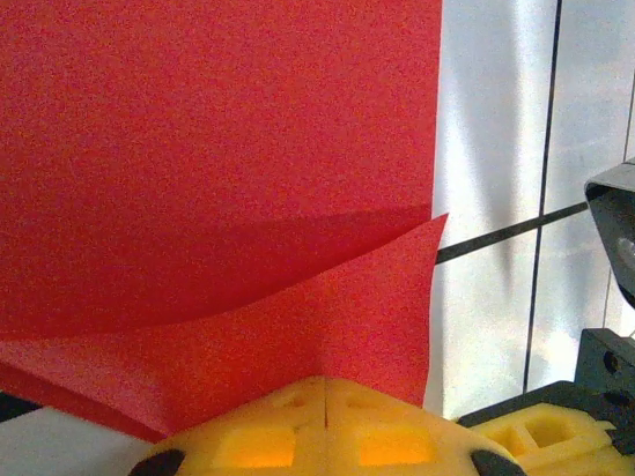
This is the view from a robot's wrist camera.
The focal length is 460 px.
Which of the spot at (360, 377) and the spot at (135, 128) is at the greater distance from the camera?
The spot at (360, 377).

How far is the spot at (307, 101) from me, looking through this camera? (Unit: centimetres)
8.1 centimeters.

Hey, which is nearer the camera, the spot at (418, 424) or the spot at (346, 361)?
The spot at (418, 424).

distance camera the spot at (325, 45)
(Unit: centimetres)
8.2 centimeters.

please estimate depth for the spot at (314, 198)
(Unit: centimetres)
8.6 centimeters.

how far apart the spot at (346, 361) and the spot at (325, 45)
(Unit: centimetres)
6.4 centimeters.

